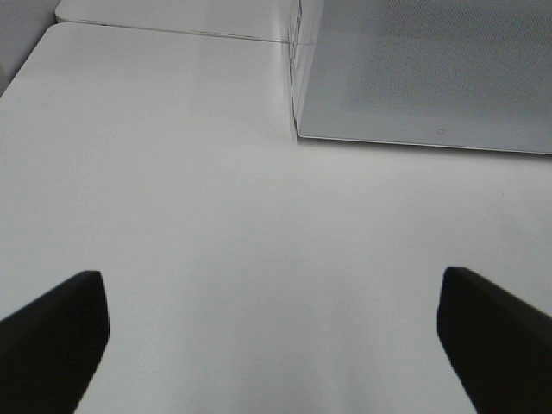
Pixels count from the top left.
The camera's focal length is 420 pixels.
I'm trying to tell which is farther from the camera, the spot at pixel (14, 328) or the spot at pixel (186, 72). From the camera's viewpoint, the farther of the spot at pixel (14, 328) and the spot at pixel (186, 72) is the spot at pixel (186, 72).
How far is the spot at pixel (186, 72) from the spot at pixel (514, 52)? From the spot at pixel (186, 72) to the spot at pixel (514, 52) it is 15.3 inches.
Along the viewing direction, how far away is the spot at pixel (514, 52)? Relative to the camera, the spot at pixel (514, 52) sits at a depth of 15.9 inches.
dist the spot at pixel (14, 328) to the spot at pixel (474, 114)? From the spot at pixel (14, 328) to the spot at pixel (474, 114) it is 18.5 inches.
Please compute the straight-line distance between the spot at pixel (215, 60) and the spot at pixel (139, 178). Straight-line distance, the spot at pixel (215, 60) to the spot at pixel (139, 178): 9.5 inches.
